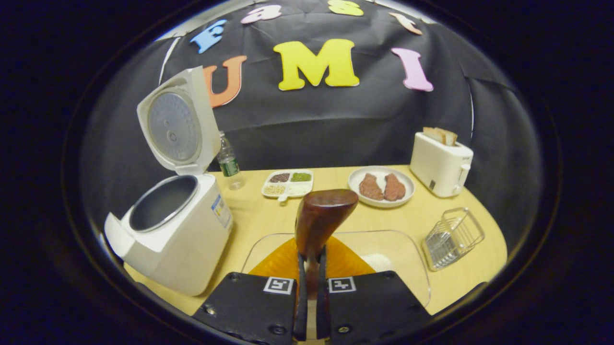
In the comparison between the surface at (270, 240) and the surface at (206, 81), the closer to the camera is the surface at (270, 240).
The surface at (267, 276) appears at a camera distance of 7.0 centimeters.
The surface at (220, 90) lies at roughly 52.1 centimeters from the camera.
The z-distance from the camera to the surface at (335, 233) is 29.8 centimeters.
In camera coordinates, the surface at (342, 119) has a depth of 60.6 centimeters.
